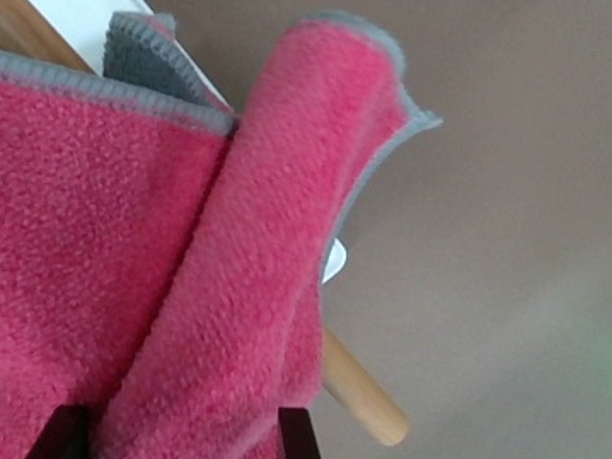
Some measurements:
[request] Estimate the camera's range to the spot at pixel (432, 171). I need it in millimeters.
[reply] 341 millimeters
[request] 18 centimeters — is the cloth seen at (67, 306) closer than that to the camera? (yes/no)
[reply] yes
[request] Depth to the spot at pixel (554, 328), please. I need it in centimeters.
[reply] 43.5 centimeters
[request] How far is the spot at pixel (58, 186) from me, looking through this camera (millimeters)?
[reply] 134 millimeters
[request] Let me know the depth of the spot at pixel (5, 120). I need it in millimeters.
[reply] 127 millimeters
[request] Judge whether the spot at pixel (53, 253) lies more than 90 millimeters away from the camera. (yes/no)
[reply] yes
